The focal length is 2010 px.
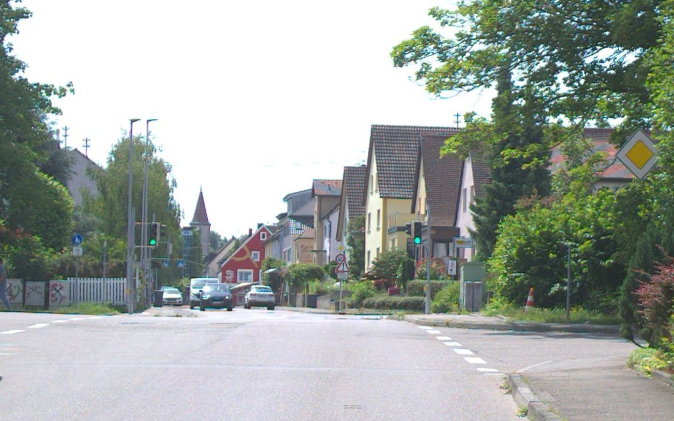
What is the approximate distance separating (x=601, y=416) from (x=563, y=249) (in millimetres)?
35901

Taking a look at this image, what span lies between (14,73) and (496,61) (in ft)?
82.2

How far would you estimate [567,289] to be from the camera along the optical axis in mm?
51082

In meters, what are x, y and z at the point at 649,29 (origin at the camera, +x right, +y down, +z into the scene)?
(6.22, -3.58, 39.99)

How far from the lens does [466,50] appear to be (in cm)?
4389

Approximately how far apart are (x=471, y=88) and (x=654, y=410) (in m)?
29.5

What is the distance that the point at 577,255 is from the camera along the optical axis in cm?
5162

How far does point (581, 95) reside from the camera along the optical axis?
46.2m

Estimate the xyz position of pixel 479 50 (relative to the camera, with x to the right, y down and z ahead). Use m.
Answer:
(3.08, -3.43, 43.41)

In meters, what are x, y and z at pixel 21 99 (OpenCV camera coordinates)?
(-10.44, -3.64, 66.73)

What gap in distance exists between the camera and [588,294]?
51.2 m

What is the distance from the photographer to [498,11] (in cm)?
4777

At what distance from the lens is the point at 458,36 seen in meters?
44.0

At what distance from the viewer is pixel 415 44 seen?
44.3 meters

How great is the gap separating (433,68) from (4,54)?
76.9ft

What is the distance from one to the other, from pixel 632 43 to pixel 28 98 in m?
26.3

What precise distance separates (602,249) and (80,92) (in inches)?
892

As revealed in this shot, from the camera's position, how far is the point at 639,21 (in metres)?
39.2
